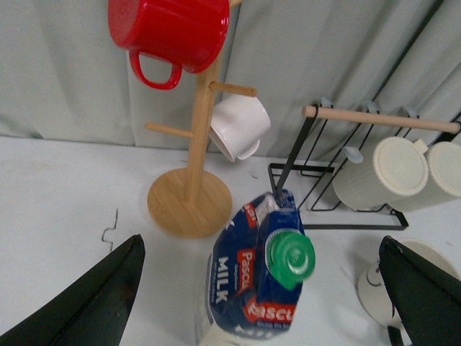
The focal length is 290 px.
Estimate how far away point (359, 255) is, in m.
0.437
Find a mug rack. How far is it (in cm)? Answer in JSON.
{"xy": [310, 169], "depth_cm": 53.2}
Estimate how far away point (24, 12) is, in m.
0.292
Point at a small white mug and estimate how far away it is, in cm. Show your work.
Location: (392, 172)
Edge pixels: (373, 145), (390, 200)
Size in pixels = sqrt((390 - 373)^2 + (200 - 145)^2) = 58 px
True size: about 7.0 cm
Depth = focal length * true size / size in pixels = 290 * 7.0 / 58 = 35.0 cm
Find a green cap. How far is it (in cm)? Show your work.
Location: (290, 254)
Edge pixels: (274, 236), (307, 276)
Size in pixels = sqrt((307 - 274)^2 + (276 - 236)^2) = 52 px
True size: about 3.1 cm
Depth = focal length * true size / size in pixels = 290 * 3.1 / 52 = 17.3 cm
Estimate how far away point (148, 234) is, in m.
0.395
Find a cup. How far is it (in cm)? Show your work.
Location: (181, 32)
Edge pixels: (117, 44), (222, 44)
Size in pixels = 222 - 117 = 105 px
True size: about 7.8 cm
Depth = focal length * true size / size in pixels = 290 * 7.8 / 105 = 21.5 cm
